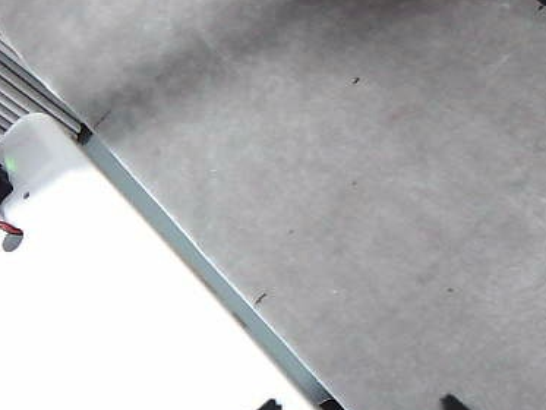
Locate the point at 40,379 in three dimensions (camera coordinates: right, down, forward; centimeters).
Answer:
(-15.2, 11.6, 45.0)

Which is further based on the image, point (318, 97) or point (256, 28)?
point (256, 28)

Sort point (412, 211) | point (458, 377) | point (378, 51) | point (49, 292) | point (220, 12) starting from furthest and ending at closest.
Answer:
1. point (220, 12)
2. point (49, 292)
3. point (378, 51)
4. point (412, 211)
5. point (458, 377)

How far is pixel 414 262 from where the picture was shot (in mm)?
362

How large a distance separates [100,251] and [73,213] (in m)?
0.046

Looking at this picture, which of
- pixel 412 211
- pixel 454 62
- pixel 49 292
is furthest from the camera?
pixel 49 292

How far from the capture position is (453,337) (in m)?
0.333

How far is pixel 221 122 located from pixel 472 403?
0.869ft

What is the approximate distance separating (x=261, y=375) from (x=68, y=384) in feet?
0.455

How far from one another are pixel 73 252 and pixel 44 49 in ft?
0.707

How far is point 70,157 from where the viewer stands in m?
0.534

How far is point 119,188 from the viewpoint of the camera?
1.654 ft

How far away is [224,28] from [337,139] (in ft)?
0.500

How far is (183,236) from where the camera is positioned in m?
0.455

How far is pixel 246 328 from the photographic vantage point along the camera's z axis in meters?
0.399

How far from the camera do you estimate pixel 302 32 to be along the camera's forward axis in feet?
1.583

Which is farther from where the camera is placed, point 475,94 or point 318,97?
point 318,97

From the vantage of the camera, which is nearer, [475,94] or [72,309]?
[475,94]

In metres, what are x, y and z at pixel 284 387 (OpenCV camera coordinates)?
(0.006, 0.103, 0.367)

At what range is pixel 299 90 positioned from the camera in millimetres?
460

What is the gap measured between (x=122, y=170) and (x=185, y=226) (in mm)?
87

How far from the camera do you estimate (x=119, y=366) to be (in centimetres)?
42.5

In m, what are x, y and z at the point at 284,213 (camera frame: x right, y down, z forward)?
(0.007, 0.005, 0.420)
